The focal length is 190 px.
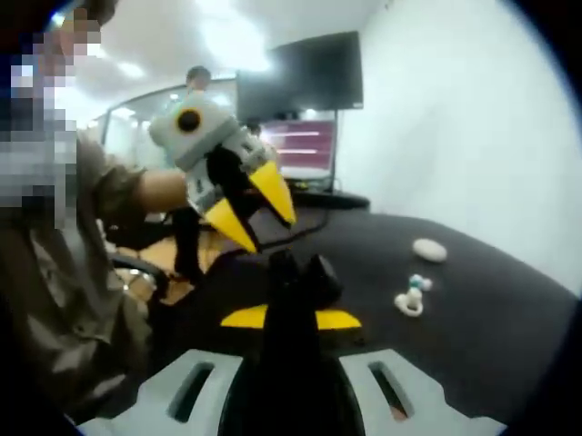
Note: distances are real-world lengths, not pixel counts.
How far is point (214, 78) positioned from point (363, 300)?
3.366m

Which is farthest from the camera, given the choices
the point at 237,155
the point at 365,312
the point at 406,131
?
the point at 406,131

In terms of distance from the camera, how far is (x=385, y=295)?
161 millimetres

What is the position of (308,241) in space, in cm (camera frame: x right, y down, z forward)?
(2.9, 3.8, 31.9)

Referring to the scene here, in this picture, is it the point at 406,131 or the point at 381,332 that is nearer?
the point at 381,332

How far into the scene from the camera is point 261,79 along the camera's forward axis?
0.743 meters

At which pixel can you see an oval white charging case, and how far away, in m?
(429, 250), 0.239 m

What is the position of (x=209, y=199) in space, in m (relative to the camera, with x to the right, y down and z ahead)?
(-0.068, -0.016, 0.148)

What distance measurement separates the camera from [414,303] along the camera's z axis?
0.133 meters

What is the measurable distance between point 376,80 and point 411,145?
72.3cm

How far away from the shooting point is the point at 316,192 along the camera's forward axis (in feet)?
4.582

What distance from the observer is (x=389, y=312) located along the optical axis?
134mm

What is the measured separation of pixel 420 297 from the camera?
0.438ft

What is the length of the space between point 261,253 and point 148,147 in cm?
359.7

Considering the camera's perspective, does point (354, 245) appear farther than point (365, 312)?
Yes

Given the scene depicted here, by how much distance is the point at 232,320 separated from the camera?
3.29 inches

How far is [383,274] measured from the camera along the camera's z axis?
20.5cm

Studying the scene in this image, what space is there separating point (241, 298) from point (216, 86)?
128.18 inches
